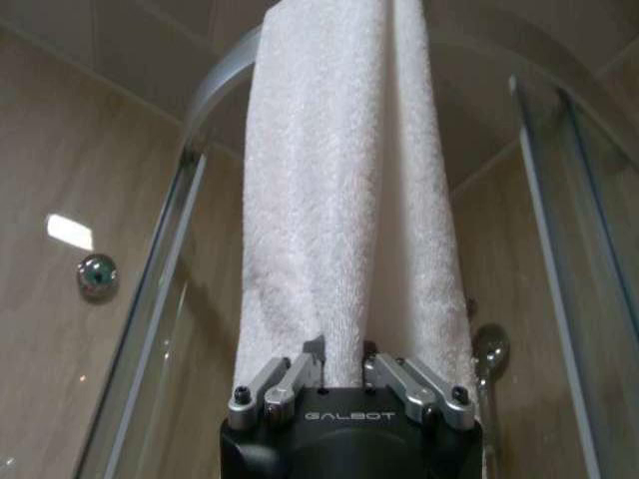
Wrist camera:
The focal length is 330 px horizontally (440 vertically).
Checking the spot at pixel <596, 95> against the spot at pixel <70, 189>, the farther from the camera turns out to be the spot at pixel <70, 189>.
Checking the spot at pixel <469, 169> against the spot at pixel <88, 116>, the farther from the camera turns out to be the spot at pixel <469, 169>.
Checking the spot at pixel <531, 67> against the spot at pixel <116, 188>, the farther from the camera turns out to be the spot at pixel <116, 188>.
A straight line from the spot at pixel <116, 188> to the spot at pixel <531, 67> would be 101.5 cm long.
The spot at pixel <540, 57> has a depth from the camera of 39.6 cm.
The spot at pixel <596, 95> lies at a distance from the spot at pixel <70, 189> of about 114.0 cm.
